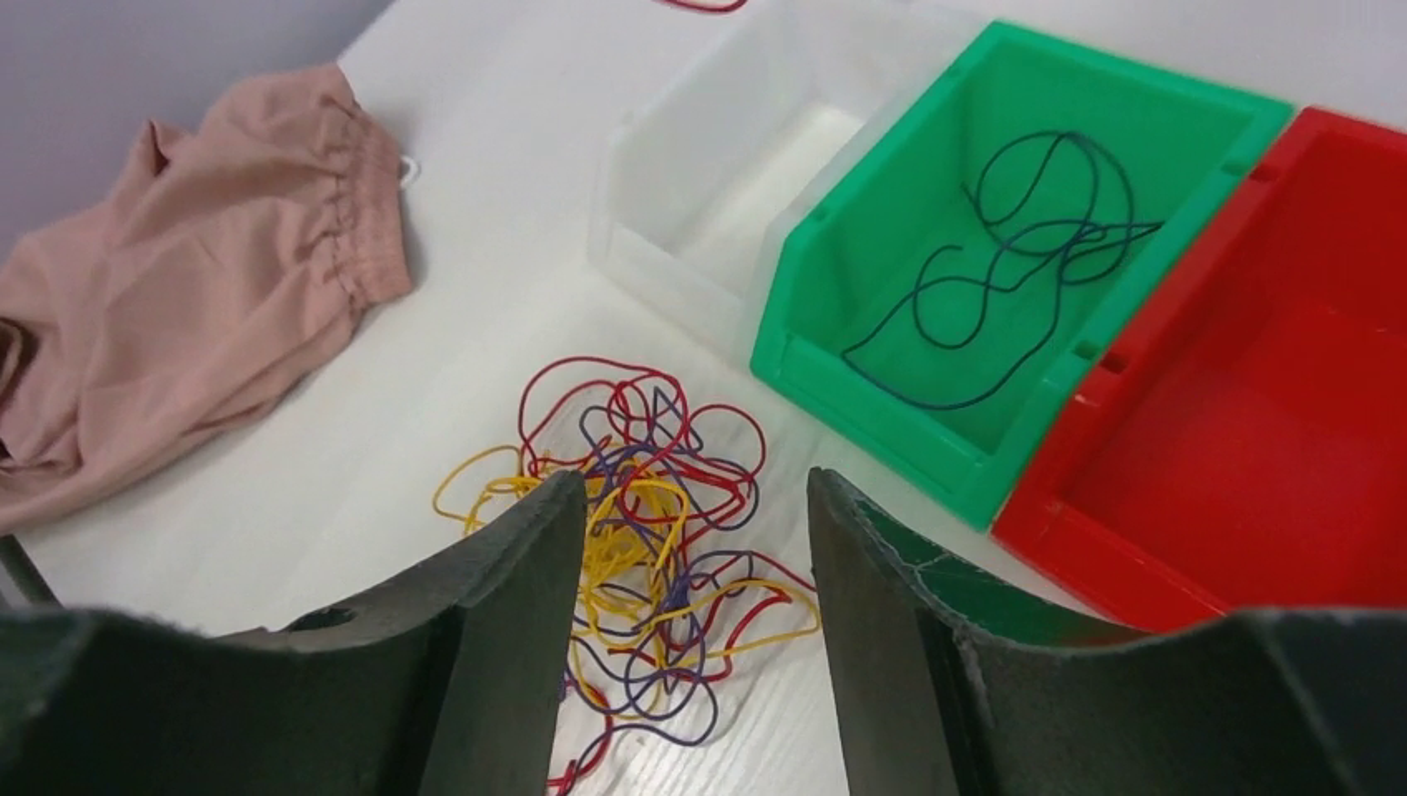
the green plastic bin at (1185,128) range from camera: 27.0cm
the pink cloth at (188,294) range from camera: 44.4cm
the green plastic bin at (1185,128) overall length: 18.2cm
